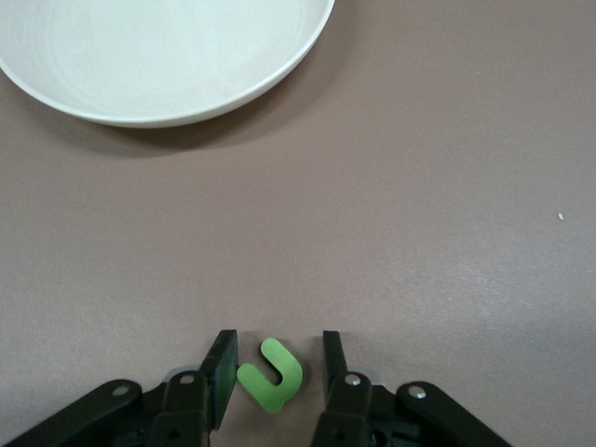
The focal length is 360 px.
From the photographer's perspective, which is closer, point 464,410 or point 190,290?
point 464,410

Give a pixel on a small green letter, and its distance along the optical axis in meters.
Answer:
[291,375], 0.154 meters

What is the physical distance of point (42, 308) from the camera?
0.167 metres

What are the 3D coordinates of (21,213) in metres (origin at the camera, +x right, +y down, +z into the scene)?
(-0.143, -0.007, 0.183)

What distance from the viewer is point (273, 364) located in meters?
0.154

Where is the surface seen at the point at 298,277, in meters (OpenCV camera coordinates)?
(-0.001, 0.023, 0.172)

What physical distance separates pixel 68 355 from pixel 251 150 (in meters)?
0.130

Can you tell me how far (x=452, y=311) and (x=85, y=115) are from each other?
0.195m

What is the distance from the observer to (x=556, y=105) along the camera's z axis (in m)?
0.202

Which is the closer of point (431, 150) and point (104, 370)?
point (104, 370)

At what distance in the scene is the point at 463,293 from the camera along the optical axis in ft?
0.551

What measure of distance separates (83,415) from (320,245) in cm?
11.3

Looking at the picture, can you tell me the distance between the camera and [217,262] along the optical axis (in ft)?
0.572

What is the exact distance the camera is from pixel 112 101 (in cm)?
20.1

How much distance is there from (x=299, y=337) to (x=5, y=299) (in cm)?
14.0

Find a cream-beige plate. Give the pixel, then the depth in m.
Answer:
[159,56], 0.213 m

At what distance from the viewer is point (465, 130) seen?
19.7 cm

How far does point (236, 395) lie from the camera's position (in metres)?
0.155

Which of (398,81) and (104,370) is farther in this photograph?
(398,81)
